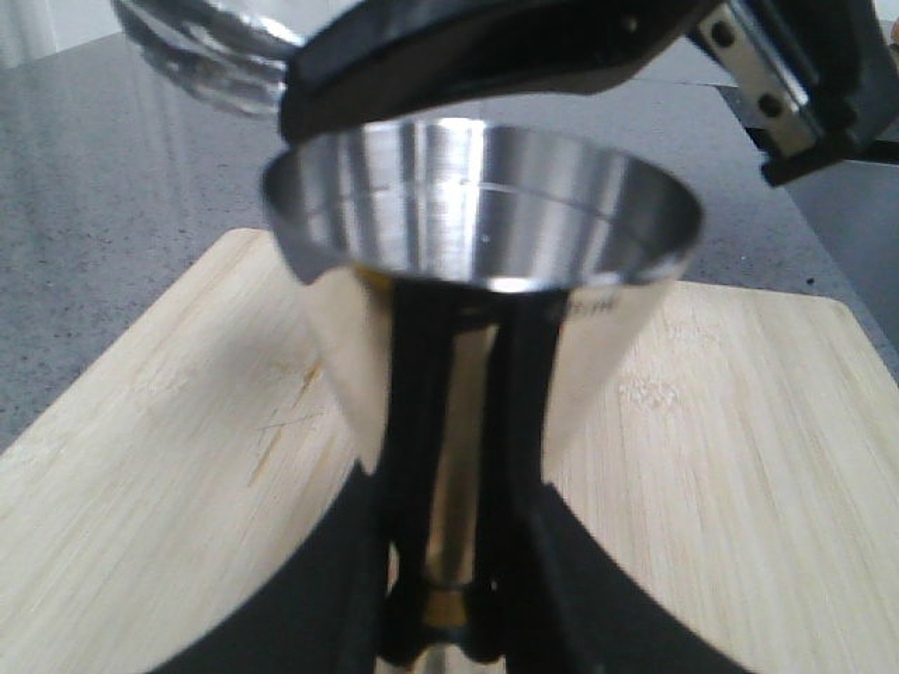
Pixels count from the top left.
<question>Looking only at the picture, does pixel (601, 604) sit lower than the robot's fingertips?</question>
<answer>yes</answer>
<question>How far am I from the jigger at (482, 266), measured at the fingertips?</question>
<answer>0.043 meters</answer>
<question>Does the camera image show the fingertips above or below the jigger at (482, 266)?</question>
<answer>below</answer>
